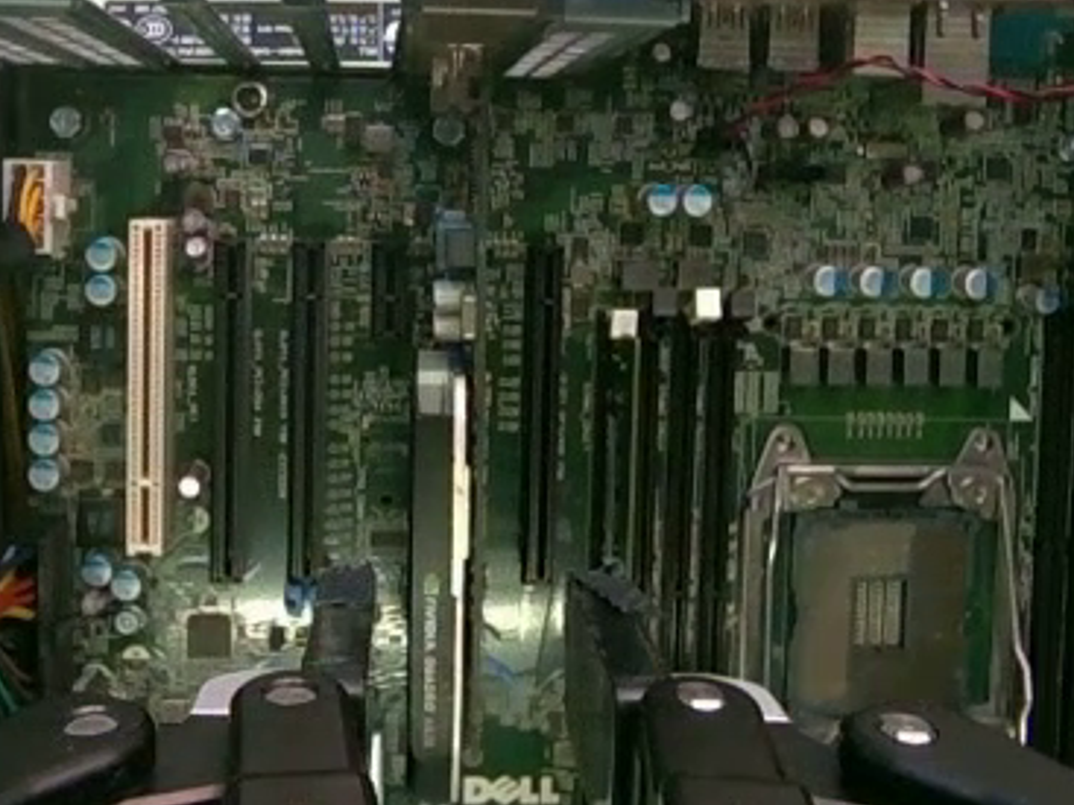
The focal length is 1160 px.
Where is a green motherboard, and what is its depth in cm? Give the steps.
Location: (712, 320)
Edges: (34, 497), (1034, 462)
Size in pixels = √((1034 − 34)² + (497 − 462)²) = 1001 px
Real size ≈ 27.1 cm
Distance = focal length × real size ÷ size in pixels = 1160 × 27.1 ÷ 1001 = 31.4 cm
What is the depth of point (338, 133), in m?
0.304
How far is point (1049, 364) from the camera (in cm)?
31.3
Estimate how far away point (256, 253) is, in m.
0.304
